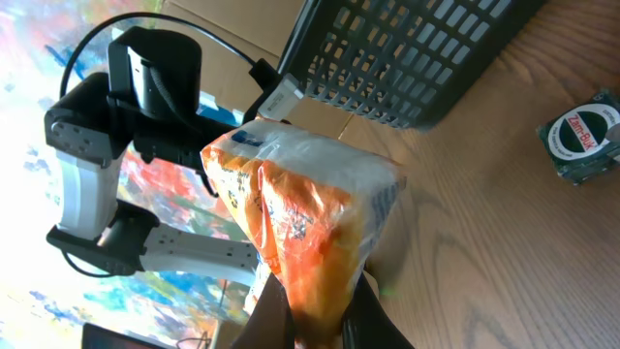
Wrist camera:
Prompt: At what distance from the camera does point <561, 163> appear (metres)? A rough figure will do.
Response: 0.28 m

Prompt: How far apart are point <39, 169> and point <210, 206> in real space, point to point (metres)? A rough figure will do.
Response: 0.65 m

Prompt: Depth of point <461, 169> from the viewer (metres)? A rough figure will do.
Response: 0.44 m

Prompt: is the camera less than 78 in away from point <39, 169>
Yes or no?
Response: Yes

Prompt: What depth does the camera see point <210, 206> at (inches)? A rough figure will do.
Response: 52 in

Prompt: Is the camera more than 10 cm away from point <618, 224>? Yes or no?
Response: Yes

